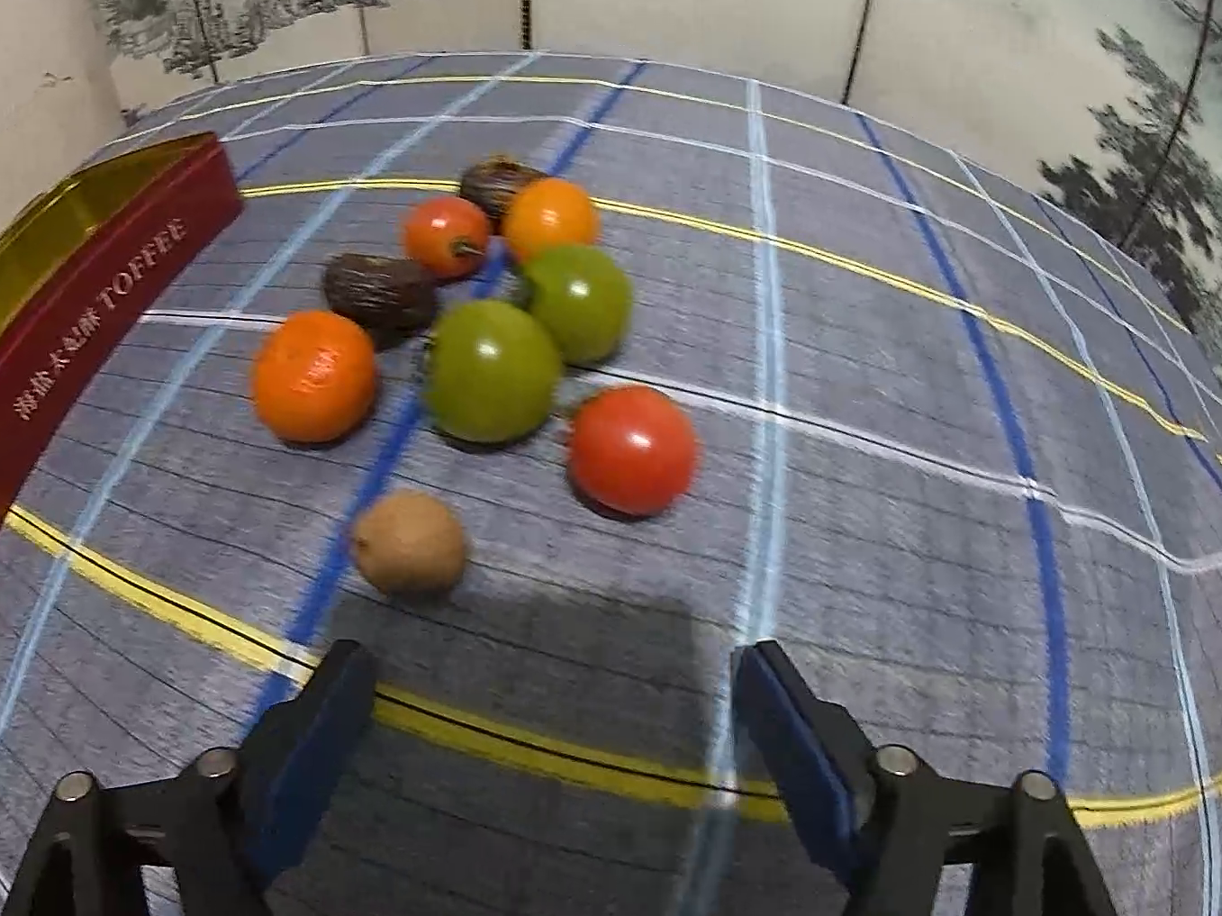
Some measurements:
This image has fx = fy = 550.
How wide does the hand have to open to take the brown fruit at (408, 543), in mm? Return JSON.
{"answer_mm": 26}

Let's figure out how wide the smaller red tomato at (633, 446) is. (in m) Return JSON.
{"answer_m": 0.030}

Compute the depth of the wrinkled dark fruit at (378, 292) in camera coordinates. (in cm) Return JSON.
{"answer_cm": 15.3}

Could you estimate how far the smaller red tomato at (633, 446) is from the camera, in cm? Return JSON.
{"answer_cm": 12.3}

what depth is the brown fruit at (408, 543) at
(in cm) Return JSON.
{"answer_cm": 11.4}

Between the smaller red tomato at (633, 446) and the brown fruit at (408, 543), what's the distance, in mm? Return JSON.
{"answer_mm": 54}

